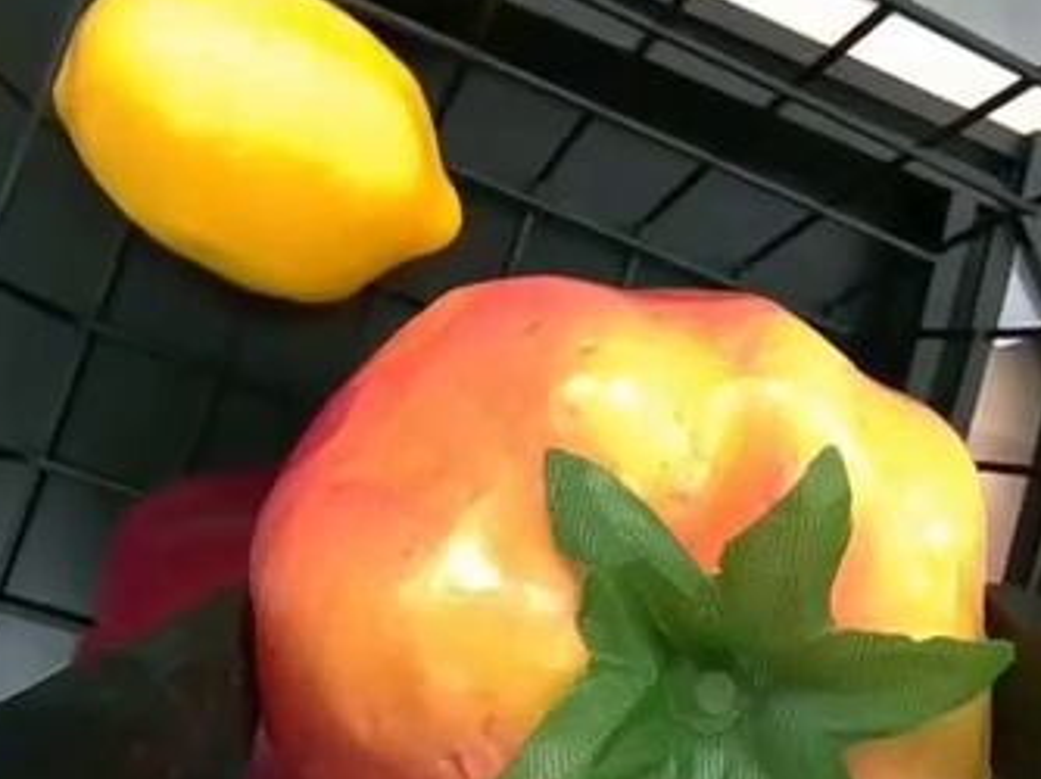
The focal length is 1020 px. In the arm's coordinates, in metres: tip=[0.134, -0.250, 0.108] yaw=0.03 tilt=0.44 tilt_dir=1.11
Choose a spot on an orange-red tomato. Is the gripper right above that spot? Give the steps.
Orange-red tomato: at (612, 646)
Spot straight below the gripper: (644, 644)
Error right in the picture ≈ -0.009 m
Error up in the picture ≈ 0.003 m
Picture right, in the arm's axes = (cos(yaw), sin(yaw)) = (cos(0.03), sin(0.03)) = (1.000, 0.030)
Picture up, in the arm's axes = (-sin(yaw), cos(yaw)) = (-0.030, 1.000)
Move = error right × picture right + error up × picture up = -0.009 × (1.000, 0.030) + 0.003 × (-0.030, 1.000) = (-0.009, 0.003) m
Target = tip + move = (0.134, -0.250) + (-0.009, 0.003) = (0.125, -0.247) m
Length of the move = √((-0.009)² + 0.003²) = 0.009 m
Lined up (within 0.02 m)? 0.009 < 0.02, so yes
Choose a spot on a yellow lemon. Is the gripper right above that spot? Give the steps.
Yellow lemon: at (254, 126)
Spot straight below the gripper: (644, 644)
Error right in the picture ≈ -0.046 m
Error up in the picture ≈ 0.076 m
Picture right, in the arm's axes = (cos(yaw), sin(yaw)) = (cos(0.03), sin(0.03)) = (1.000, 0.030)
Picture up, in the arm's axes = (-sin(yaw), cos(yaw)) = (-0.030, 1.000)
Move = error right × picture right + error up × picture up = -0.046 × (1.000, 0.030) + 0.076 × (-0.030, 1.000) = (-0.048, 0.075) m
Target = tip + move = (0.134, -0.250) + (-0.048, 0.075) = (0.086, -0.175) m
Length of the move = √((-0.048)² + 0.075²) = 0.089 m
Lined up (within 0.02 m)? 0.089 ≥ 0.02, so no
